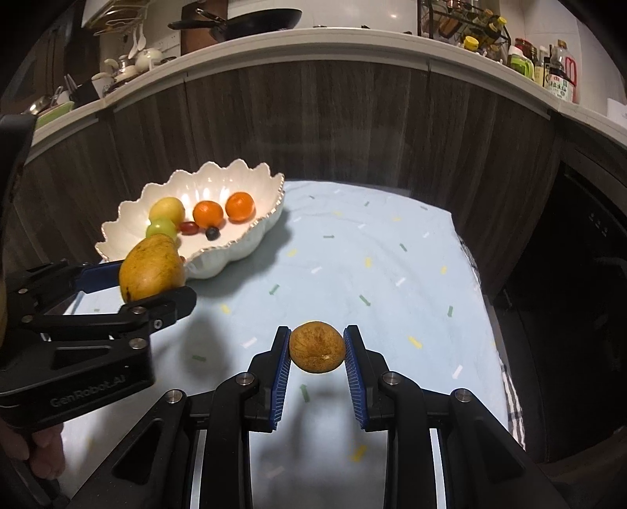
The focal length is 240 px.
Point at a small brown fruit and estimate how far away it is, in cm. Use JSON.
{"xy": [316, 347], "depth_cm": 10.4}
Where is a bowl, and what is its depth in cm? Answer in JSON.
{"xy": [214, 183], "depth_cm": 38.3}
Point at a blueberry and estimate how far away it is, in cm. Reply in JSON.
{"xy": [212, 234], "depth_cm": 30.9}
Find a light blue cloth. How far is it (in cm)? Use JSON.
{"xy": [375, 260], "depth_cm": 28.7}
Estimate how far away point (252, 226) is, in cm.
22.8
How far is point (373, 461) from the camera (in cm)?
13.1
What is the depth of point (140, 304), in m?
0.094
